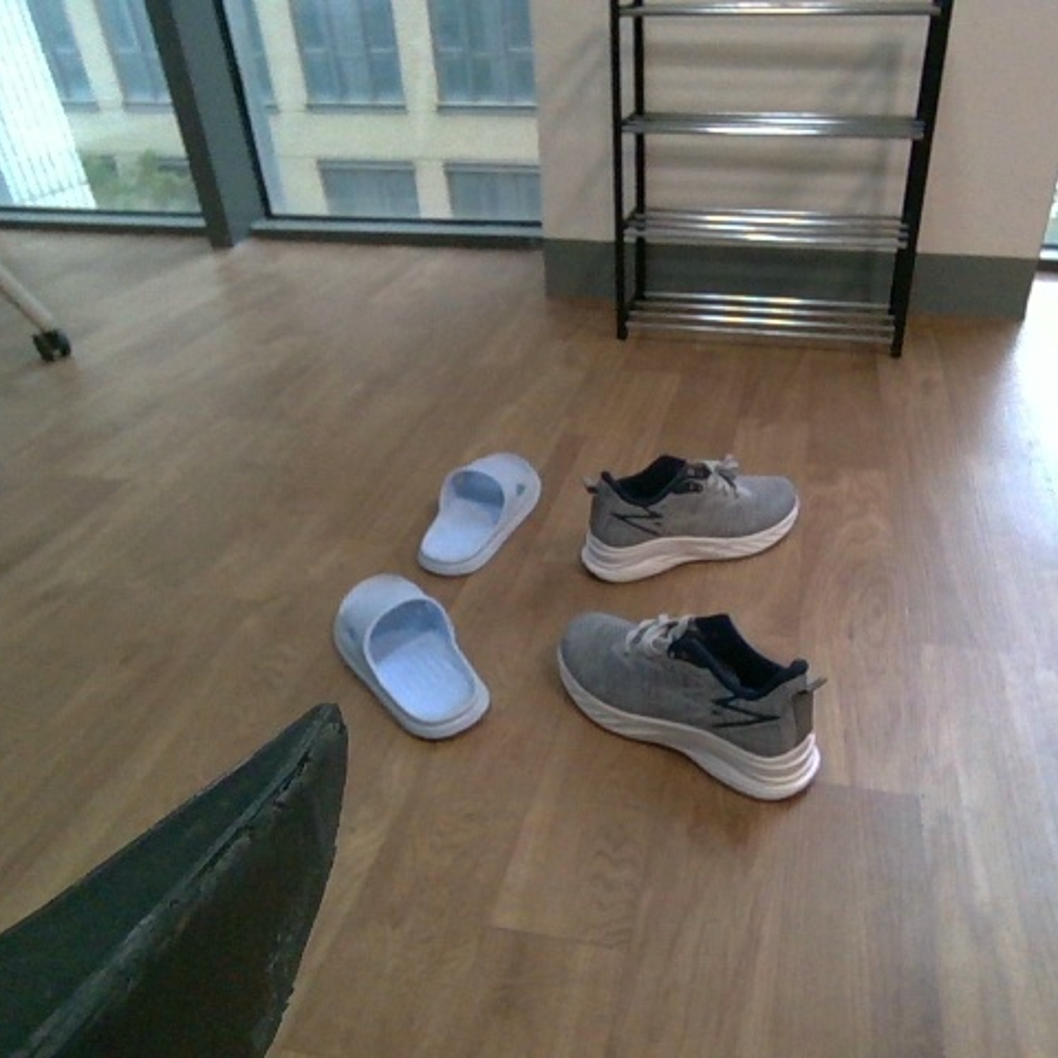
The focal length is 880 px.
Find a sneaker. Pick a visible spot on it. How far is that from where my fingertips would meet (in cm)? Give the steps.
Where the fingertips would meet: pixel (708, 736), depth ≈ 10.0 cm
Sneaker: pixel (679, 684), depth ≈ 75.8 cm
Ahead = object depth − fingertip depth = 75.8 − 10.0 = 65.8 cm
Right of the fingertips ≈ 2.7 cm
Down from the fingertips ≈ 10.2 cm
Straight-line distance = √(ahead² + right² + down²) = √(65.8² + 2.7² + 10.2²) = 66.6 cm
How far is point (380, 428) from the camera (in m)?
1.331
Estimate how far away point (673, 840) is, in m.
0.698
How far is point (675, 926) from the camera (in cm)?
63.6
